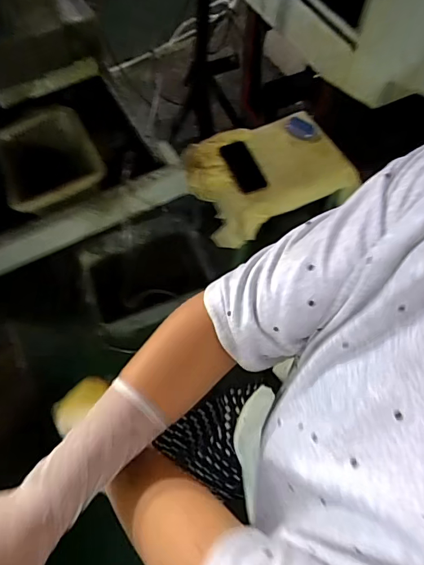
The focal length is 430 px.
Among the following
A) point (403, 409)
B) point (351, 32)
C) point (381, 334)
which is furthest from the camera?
point (351, 32)

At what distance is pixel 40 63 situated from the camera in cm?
86.0

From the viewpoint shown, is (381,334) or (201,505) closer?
(381,334)

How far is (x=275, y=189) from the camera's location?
3.644 feet

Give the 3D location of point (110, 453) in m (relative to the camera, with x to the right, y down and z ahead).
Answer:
(-0.076, 0.129, 0.320)

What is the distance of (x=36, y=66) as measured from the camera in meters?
0.865

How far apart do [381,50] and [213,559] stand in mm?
948

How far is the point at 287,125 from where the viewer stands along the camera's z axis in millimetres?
1185

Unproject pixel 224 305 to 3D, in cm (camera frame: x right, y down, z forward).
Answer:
(1.0, 1.8, 33.9)

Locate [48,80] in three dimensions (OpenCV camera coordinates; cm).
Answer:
(-36.5, -45.2, 95.3)

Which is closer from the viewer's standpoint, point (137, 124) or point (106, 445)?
point (106, 445)

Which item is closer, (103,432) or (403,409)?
(403,409)

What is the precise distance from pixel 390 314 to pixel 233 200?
867 millimetres

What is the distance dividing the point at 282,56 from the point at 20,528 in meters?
1.843

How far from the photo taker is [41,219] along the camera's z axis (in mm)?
779

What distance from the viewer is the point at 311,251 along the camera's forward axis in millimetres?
291

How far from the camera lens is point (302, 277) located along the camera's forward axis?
0.955 feet

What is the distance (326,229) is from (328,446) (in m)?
0.141

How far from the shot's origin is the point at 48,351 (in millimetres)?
1514

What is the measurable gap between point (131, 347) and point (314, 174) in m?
0.819

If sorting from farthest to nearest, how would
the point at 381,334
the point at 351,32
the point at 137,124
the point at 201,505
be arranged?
1. the point at 137,124
2. the point at 351,32
3. the point at 201,505
4. the point at 381,334

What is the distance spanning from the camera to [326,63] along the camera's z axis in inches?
40.06

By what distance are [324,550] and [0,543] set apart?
20.1 cm
